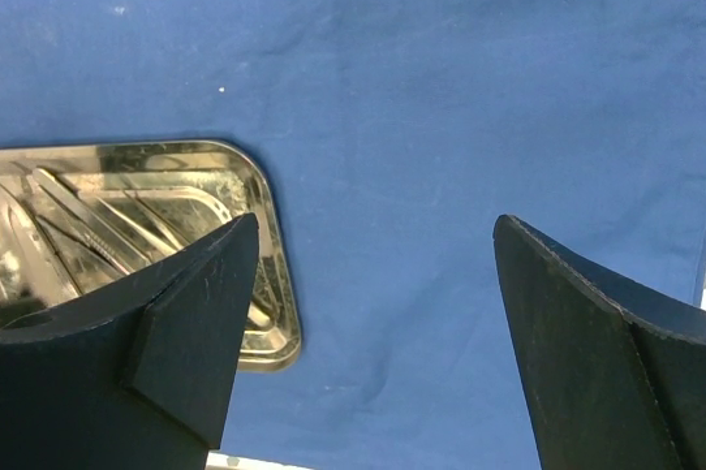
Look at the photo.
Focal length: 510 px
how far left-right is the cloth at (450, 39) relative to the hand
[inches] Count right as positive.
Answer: 1.4
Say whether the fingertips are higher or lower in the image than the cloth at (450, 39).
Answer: lower
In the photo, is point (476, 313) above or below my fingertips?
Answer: below
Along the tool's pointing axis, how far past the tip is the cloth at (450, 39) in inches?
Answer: 4.8
